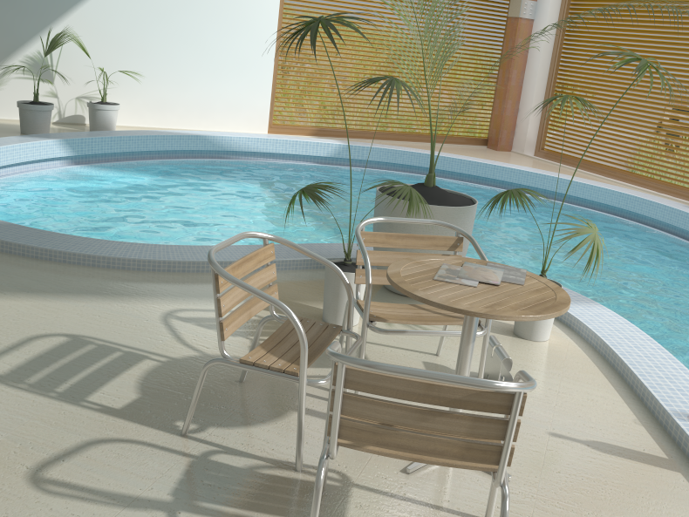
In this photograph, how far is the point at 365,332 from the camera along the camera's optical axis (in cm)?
344

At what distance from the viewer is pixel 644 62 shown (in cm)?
385

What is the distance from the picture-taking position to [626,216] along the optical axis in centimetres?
986

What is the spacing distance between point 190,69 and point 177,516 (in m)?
9.03

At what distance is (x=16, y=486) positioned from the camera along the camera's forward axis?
261 cm

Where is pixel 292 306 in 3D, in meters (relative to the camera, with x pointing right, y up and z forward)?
(-0.31, -0.28, 4.57)

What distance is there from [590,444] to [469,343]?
0.82m

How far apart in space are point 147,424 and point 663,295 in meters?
5.03

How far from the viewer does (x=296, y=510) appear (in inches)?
105

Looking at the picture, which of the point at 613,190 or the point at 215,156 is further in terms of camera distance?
the point at 215,156

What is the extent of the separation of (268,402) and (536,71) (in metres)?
10.4

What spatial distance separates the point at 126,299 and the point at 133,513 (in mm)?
1989

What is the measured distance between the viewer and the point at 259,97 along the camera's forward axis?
1127 centimetres

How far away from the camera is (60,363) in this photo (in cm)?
350

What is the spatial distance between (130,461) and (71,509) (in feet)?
1.08

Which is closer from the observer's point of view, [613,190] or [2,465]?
[2,465]

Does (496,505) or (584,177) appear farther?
(584,177)

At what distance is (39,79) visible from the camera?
9093 mm

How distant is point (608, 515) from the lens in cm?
285

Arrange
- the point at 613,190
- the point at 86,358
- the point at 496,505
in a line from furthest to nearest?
the point at 613,190
the point at 86,358
the point at 496,505

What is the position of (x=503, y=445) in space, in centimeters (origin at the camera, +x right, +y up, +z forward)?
(45, -53, 222)

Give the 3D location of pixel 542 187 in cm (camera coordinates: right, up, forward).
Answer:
(271, 98, 1053)

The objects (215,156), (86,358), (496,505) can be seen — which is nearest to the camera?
(496,505)
